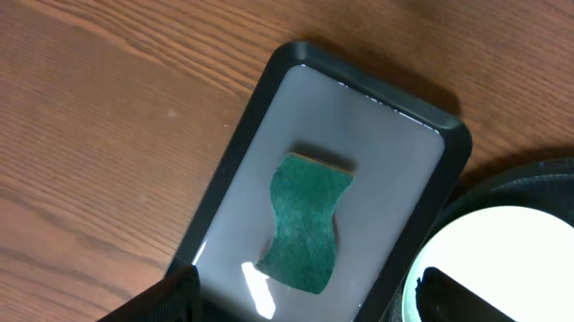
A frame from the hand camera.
(1) How far left or right should I steer the arm to line up with the black tray seen at (563, 187)?
Solution: 242 mm right or so.
(2) I need the distance from the fingertips to the green sponge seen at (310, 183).
Solution: Something like 182 mm.
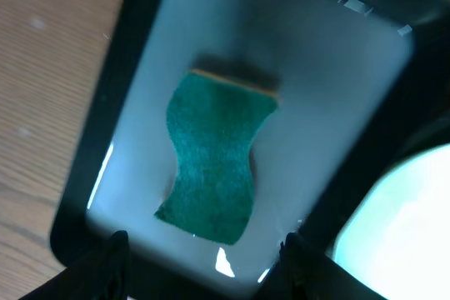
(3) How far left or right should I steer the arm to line up with the green sponge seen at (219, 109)?
Solution: 9 mm right or so.
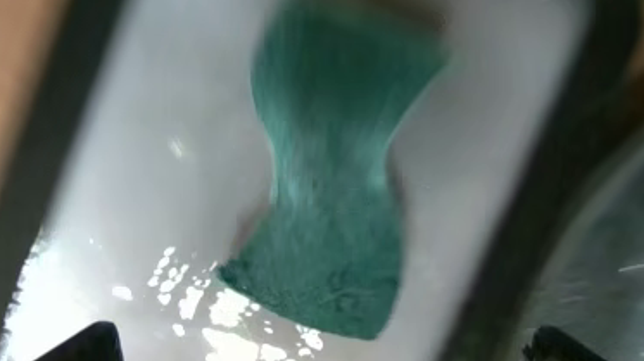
(4) How far left or right should I steer the arm to line up with the wet grey rectangular tray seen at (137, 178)?
Solution: 77 mm left or so.
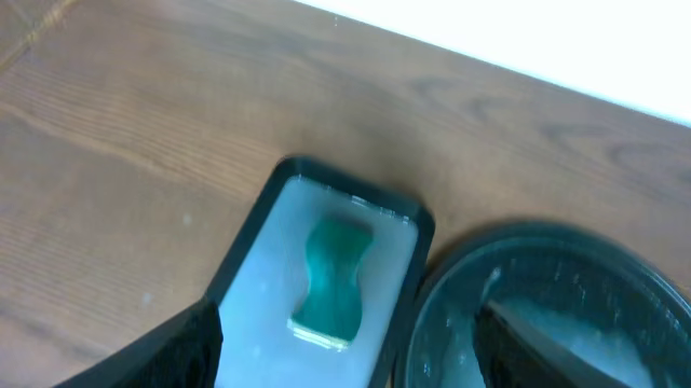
(5) How far left or right should I steer the arm to line up with the green sponge?
Solution: 21 mm left or so.
